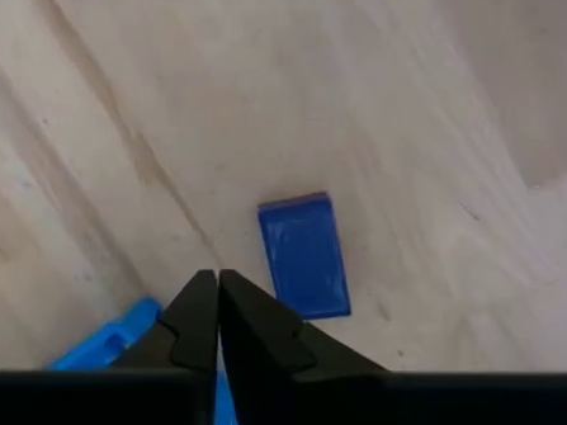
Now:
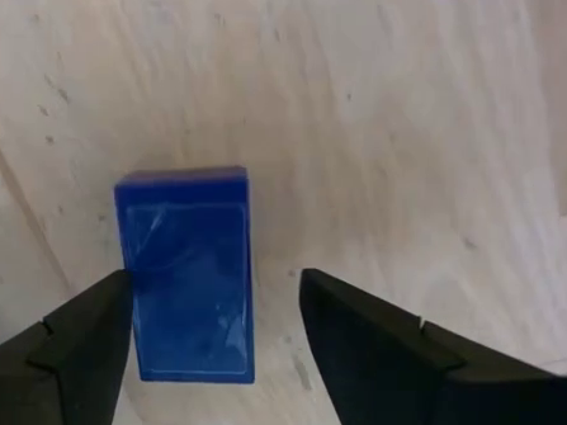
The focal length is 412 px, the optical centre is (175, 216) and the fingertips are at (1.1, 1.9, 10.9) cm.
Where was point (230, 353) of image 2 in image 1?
[334, 298]
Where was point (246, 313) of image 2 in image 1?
[340, 273]
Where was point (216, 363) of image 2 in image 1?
[327, 305]
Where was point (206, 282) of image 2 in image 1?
[313, 260]
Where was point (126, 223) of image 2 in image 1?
[267, 234]
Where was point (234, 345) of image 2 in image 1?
[336, 293]
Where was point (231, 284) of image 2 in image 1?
[328, 259]
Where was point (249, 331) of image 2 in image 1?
[343, 283]
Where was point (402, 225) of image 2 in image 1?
[426, 208]
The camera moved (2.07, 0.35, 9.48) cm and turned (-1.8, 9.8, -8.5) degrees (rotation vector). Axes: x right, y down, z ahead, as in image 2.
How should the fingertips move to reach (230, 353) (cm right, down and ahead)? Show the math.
Match in image 1: (334, 298)
Lens distortion: small
With the camera's turn undone = (334, 298) rotated by (1.8, -9.8, 8.5) degrees = (245, 298)
Shift in y = 298 - 353 = -55 px
Pixels from centre = 298 - 216 = 82 px
Depth = (focal length * move down - pixels from centre * move ahead) / shift = (412 * 0.35 - 82 * 9.48) / (-55) = (144.2 - 777.36) / (-55) = -633.16 / (-55) = 11.5 cm
Right of the camera = (x - centre x) * depth / focal length = (230 - 175) * 11.5 / 412 = 1.5 cm
Down from the camera = (y - centre y) * depth / focal length = (353 - 216) * 11.5 / 412 = 3.8 cm
From the fingertips = (right, down, depth) - fingertips = (1.5, 3.8, 11.5) - (1.1, 1.9, 10.9) = (0.4, 1.9, 0.6) cm
If I closed now, would that point be between the fingertips? no
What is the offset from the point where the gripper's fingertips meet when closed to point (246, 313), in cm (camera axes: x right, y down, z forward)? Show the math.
Match in image 1: (340, 273)
Lens distortion: small
With the camera's turn undone = (340, 273) rotated by (1.8, -9.8, 8.5) degrees = (254, 275)
Shift in y = 275 - 313 = -38 px
Pixels from centre = 275 - 216 = 59 px
Depth = (focal length * move down - pixels from centre * move ahead) / shift = (412 * 0.35 - 59 * 9.48) / (-38) = (144.2 - 559.32) / (-38) = -415.12 / (-38) = 10.9 cm
Right of the camera = (x - centre x) * depth / focal length = (246 - 175) * 10.9 / 412 = 1.9 cm
Down from the camera = (y - centre y) * depth / focal length = (313 - 216) * 10.9 / 412 = 2.6 cm
From the fingertips = (right, down, depth) - fingertips = (1.9, 2.6, 10.9) - (1.1, 1.9, 10.9) = (0.8, 0.7, 0.0) cm
If I closed now, would that point be between the fingertips? yes
